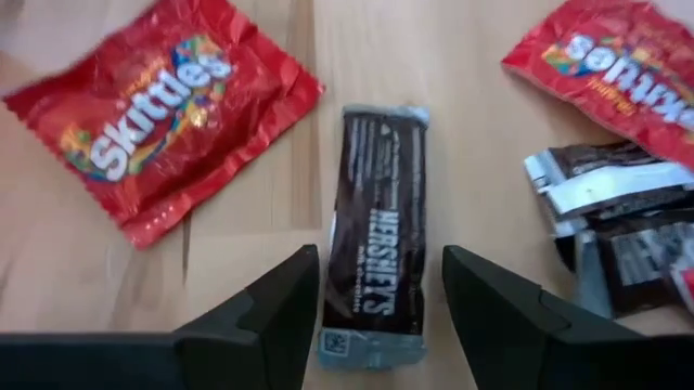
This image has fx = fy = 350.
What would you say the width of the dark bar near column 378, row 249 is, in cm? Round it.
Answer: Close to 3 centimeters.
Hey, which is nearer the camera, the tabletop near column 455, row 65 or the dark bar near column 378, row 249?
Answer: The dark bar is nearer.
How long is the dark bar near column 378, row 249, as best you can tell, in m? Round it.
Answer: It's 0.08 meters long.
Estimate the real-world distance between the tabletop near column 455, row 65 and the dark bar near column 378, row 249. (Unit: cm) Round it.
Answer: roughly 8 centimeters
